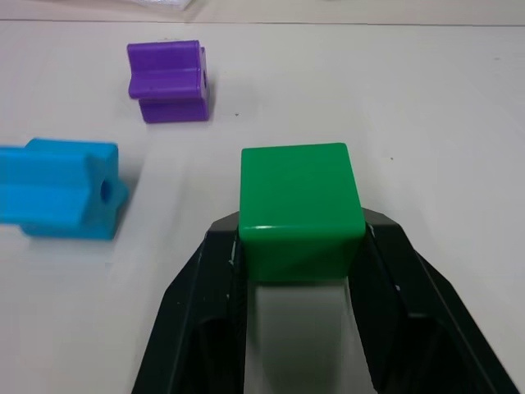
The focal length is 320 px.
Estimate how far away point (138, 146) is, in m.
0.135
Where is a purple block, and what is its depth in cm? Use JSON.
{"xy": [168, 84], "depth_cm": 13.7}
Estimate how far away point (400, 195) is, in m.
0.114
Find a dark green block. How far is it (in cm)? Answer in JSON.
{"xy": [301, 222], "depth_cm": 7.5}
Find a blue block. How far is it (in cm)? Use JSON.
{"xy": [62, 190], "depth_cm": 9.5}
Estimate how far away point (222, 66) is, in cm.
17.6
